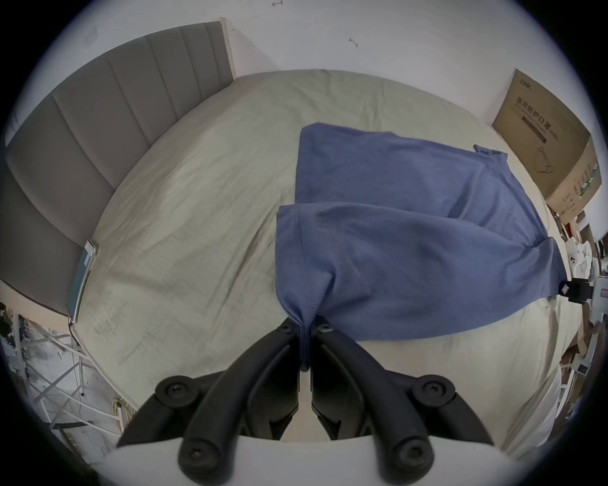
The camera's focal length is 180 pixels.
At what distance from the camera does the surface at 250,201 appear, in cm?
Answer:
20.6 centimeters
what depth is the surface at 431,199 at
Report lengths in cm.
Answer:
19.2 centimeters
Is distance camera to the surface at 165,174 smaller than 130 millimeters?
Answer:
no
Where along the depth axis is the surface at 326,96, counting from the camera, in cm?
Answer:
36.2 centimeters
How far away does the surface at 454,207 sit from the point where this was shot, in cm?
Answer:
18.7 centimeters
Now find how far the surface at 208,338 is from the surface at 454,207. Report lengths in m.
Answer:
0.328 meters
